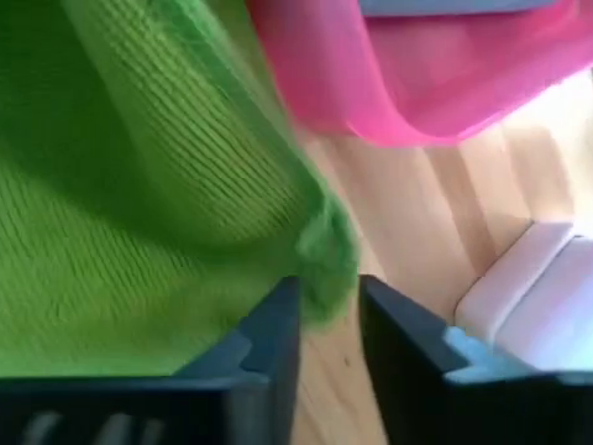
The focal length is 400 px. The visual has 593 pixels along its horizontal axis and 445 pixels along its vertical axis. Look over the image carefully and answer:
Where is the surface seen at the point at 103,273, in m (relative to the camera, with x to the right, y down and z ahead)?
(-0.062, 0.016, 0.127)

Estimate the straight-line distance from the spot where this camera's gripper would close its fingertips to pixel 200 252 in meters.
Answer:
0.05

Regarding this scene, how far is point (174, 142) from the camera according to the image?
103 mm

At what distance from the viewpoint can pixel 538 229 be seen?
0.20 metres

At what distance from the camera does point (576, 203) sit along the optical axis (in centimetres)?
22.3

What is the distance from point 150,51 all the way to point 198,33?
12 millimetres

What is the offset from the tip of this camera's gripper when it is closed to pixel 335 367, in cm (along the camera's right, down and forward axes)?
(0.7, 4.3, 6.2)

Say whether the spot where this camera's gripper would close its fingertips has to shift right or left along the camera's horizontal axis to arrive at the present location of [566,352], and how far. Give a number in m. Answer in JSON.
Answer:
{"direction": "right", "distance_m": 0.093}

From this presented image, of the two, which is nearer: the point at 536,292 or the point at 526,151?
the point at 536,292

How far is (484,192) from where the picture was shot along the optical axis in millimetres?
196

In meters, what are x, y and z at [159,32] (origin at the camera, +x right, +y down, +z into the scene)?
(-0.031, -0.043, 0.091)

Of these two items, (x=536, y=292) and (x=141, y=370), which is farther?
(x=536, y=292)

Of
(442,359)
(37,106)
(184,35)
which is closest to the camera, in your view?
(442,359)

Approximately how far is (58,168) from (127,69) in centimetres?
4.7

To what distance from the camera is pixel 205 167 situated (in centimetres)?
10.8

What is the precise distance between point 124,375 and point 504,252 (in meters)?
0.18

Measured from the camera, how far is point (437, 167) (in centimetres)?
18.3

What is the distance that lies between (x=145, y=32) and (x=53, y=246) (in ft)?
0.23

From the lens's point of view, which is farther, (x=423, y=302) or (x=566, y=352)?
(x=423, y=302)

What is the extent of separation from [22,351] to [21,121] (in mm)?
69

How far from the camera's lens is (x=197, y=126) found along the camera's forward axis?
102 mm

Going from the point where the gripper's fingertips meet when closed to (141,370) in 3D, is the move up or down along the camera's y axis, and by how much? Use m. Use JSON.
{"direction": "down", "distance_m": 0.031}

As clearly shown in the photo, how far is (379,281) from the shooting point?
101 millimetres

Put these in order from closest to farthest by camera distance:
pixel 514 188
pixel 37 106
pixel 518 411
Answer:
pixel 518 411 → pixel 37 106 → pixel 514 188

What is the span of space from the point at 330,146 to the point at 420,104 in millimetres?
47

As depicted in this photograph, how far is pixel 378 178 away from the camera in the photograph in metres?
0.17

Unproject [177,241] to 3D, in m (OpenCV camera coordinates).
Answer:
(-0.039, 0.006, 0.131)
